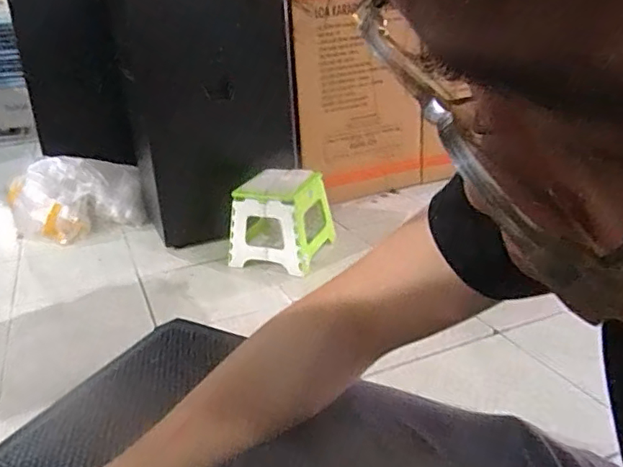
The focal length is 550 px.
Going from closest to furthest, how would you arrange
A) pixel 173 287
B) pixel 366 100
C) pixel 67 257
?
pixel 173 287 < pixel 67 257 < pixel 366 100

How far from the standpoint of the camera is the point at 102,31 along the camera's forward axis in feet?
6.808

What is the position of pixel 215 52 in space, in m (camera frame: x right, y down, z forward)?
(-0.371, -0.705, 2.073)

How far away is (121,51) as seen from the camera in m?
2.101

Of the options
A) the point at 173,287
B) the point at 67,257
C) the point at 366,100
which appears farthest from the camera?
the point at 366,100

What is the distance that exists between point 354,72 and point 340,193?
523 millimetres

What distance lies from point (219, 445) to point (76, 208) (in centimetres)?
184.7

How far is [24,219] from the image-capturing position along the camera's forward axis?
205.8cm

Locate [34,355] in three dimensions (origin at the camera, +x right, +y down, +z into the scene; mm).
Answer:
(-746, 328, 1440)

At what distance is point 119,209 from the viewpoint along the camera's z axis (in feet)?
6.969

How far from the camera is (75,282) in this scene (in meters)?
1.810

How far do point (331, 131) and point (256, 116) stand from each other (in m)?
0.311

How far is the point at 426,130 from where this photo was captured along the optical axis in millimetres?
2217

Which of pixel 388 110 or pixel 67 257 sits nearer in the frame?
pixel 67 257

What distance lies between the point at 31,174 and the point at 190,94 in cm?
70.6

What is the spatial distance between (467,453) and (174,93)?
6.485 feet

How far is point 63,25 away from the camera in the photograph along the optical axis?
82.77 inches

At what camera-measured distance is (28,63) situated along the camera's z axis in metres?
2.224

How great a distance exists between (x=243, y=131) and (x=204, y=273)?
2.354 ft

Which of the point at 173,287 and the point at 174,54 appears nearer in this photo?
the point at 173,287

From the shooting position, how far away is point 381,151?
2284mm

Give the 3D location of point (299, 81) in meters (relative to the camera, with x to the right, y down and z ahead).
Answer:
(-0.049, -0.600, 2.135)

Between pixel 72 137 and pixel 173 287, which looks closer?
pixel 173 287
